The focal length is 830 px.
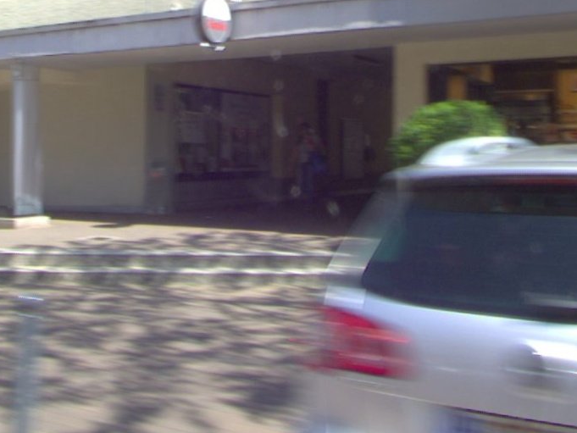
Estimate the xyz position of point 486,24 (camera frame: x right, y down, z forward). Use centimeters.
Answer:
(244, -229, 1048)

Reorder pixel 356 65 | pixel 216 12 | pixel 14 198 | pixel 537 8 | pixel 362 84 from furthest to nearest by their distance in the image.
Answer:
pixel 362 84 → pixel 356 65 → pixel 14 198 → pixel 216 12 → pixel 537 8

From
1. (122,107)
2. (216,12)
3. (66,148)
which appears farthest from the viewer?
(66,148)

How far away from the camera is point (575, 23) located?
34.8ft

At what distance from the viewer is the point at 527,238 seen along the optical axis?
2468mm

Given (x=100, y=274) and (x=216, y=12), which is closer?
(x=100, y=274)

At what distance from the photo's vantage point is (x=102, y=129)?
1575 cm

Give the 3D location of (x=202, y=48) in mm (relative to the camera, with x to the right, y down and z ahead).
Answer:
(-1334, -2486, 12652)

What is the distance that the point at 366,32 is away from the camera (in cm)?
1085

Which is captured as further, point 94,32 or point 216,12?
point 94,32

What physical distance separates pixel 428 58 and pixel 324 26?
7.31 feet

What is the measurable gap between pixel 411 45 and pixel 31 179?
19.9ft

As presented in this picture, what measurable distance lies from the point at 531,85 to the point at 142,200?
7.59 metres

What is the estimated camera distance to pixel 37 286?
879 cm

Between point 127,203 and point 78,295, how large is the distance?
23.0 ft

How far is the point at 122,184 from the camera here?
15360 mm

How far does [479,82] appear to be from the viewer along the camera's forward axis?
15548mm

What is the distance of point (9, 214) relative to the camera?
12.2 metres

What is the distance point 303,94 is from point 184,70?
518 centimetres

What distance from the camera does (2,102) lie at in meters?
16.7

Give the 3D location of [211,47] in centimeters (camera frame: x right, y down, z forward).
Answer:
(-106, -224, 1124)

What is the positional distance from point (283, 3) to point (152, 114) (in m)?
4.46

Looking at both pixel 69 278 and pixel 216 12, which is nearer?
pixel 69 278
